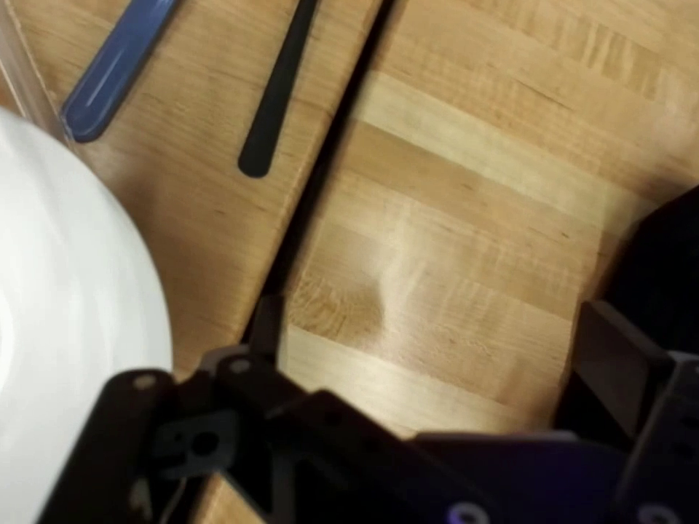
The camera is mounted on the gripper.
**Question:** I'd like to know the distance between the black fork located at column 279, row 95 and the blue knife located at column 118, row 69. Round it.
**Answer:** The distance is about 7 centimeters.

**Question:** What's the camera depth reading for the blue knife located at column 118, row 69? Round it.
**Answer:** Looks like 23 centimeters.

**Question:** When you look at this photo, can you tell me which of the two, pixel column 533, row 215 or pixel column 89, row 276, is positioned farther away from the camera that took it?
**Answer:** I'd go with pixel column 533, row 215.

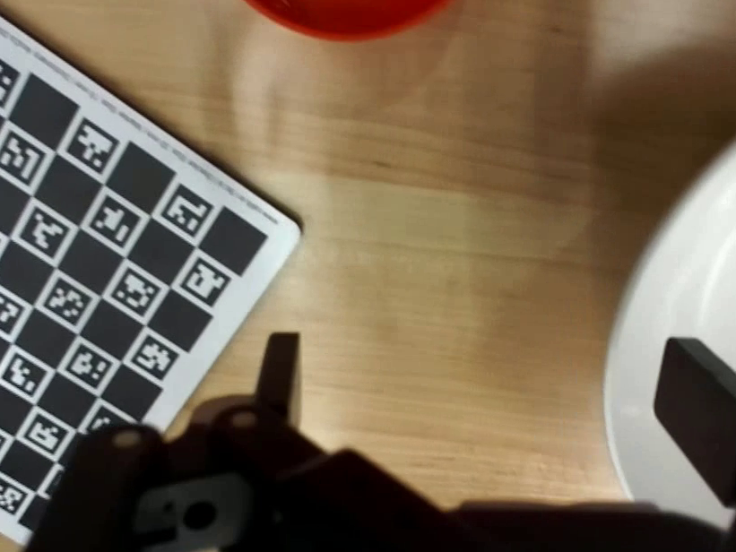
**Question:** I'd like to know the distance between the desk located at column 443, row 326 and pixel column 167, row 76. Round it.
**Answer:** The distance is about 14 centimeters.

**Question:** What's the camera depth reading for pixel column 194, row 28? Round it.
**Answer:** Looks like 23 centimeters.

**Question:** When you look at this photo, can you tell me which of the two, pixel column 541, row 432 or pixel column 167, row 76, is positioned farther away from the camera that took it?
**Answer:** I'd go with pixel column 541, row 432.

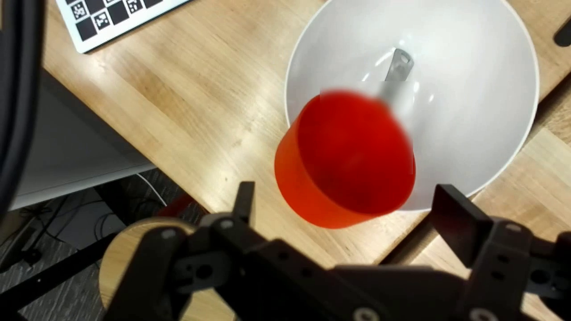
**Question:** I'd like to know the distance between pixel column 354, row 294 and the white bowl located at column 473, row 98. Round it.
**Answer:** The distance is about 26 centimeters.

**Question:** What's the camera depth reading for the white bowl located at column 473, row 98? Round it.
**Answer:** Looks like 27 centimeters.

**Question:** When you look at this photo, can you tell me which of the two, pixel column 148, row 14 or pixel column 354, row 294, is positioned farther away from the camera that took it?
**Answer:** I'd go with pixel column 148, row 14.

